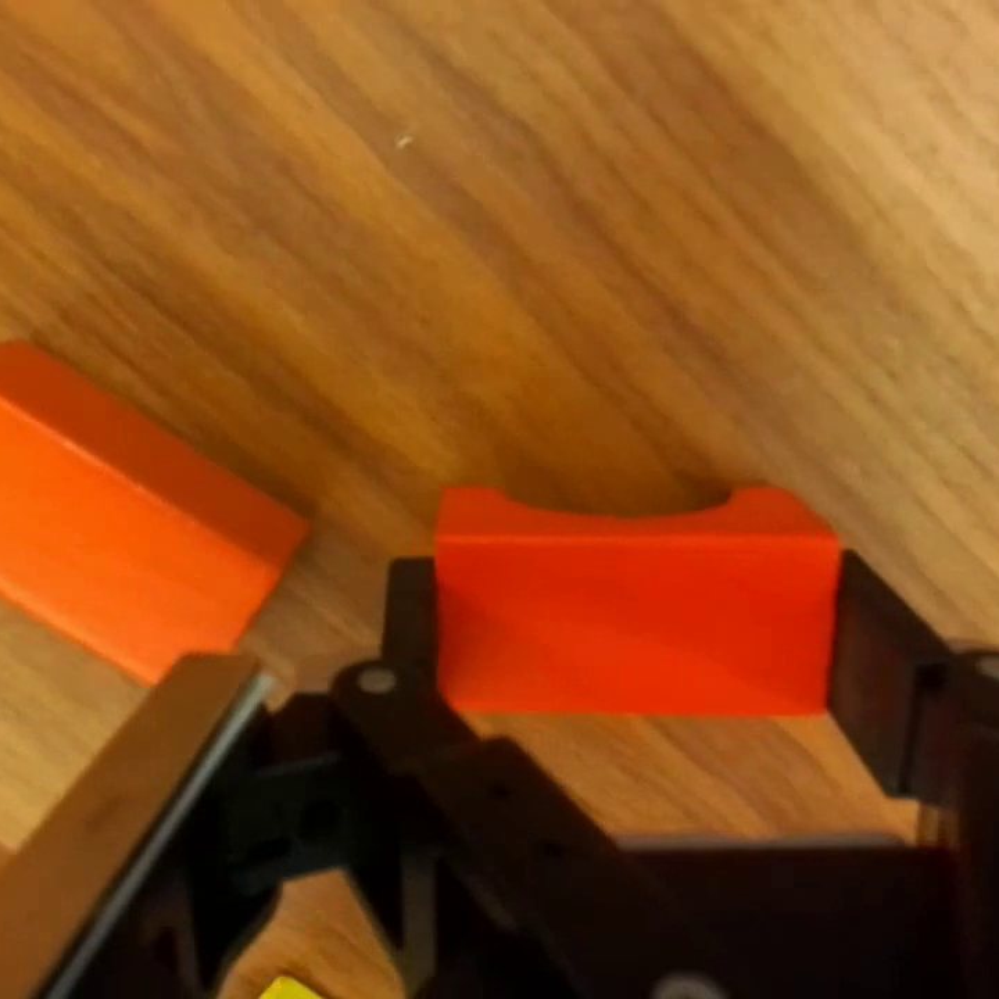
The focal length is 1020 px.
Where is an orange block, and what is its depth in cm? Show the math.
Pixel: (38, 483)
Opposite edges: (23, 607), (141, 415)
Size in pixels = √((141 - 23)² + (607 - 415)²) = 225 px
Real size ≈ 3.6 cm
Distance from the camera = focal length · real size / size in pixels = 1020 · 3.6 / 225 = 16.3 cm
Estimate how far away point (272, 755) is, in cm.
11.5
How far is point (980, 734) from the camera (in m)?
0.103
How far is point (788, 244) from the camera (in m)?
0.169
